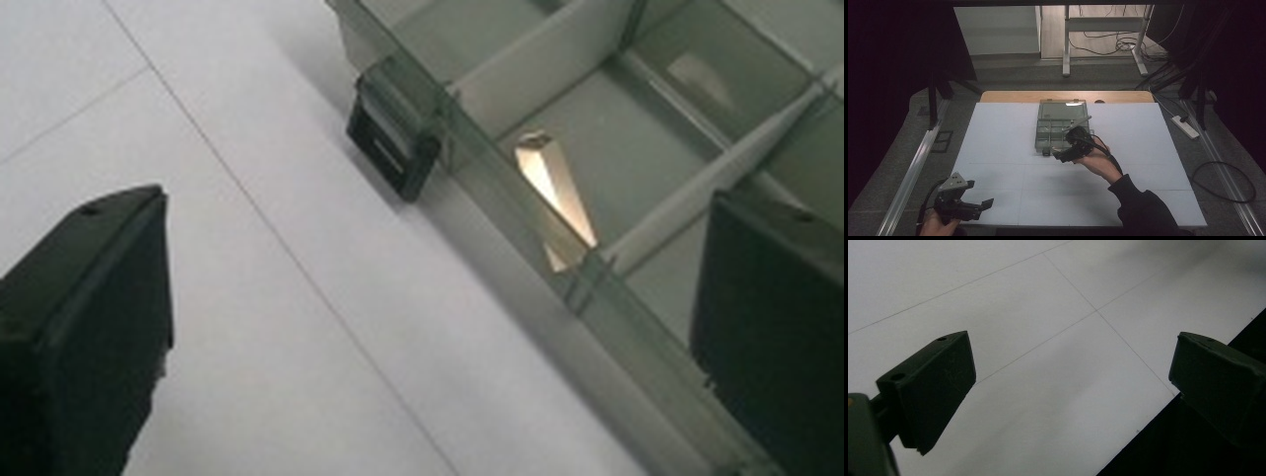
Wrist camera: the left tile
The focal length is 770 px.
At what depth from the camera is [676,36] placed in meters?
0.197

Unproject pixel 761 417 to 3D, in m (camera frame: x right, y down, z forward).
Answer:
(0.039, 0.020, 0.092)

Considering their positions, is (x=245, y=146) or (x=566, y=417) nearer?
(x=566, y=417)

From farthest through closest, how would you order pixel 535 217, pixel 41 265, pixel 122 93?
1. pixel 122 93
2. pixel 535 217
3. pixel 41 265

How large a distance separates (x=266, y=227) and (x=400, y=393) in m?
0.056

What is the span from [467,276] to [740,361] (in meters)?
0.105

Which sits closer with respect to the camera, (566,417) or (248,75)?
(566,417)

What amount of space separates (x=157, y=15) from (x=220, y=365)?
0.111 metres

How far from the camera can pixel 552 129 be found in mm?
210

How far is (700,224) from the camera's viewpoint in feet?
0.651

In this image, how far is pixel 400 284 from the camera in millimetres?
196

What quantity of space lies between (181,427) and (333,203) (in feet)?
0.225

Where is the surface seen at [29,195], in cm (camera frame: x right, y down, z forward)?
(-11.0, -1.2, 20.7)

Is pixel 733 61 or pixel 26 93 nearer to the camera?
pixel 733 61

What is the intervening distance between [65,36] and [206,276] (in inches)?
3.70

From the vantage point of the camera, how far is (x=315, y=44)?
222 millimetres

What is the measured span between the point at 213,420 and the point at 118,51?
11.6 centimetres

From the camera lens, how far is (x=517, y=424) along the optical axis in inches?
7.23

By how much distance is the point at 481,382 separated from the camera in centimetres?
18.7

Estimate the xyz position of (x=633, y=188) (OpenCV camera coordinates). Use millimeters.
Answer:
(54, -13, 204)

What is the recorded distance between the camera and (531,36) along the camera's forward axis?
0.564ft

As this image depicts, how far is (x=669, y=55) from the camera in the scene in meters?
0.204

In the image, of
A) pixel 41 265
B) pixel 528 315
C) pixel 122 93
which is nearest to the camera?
pixel 41 265
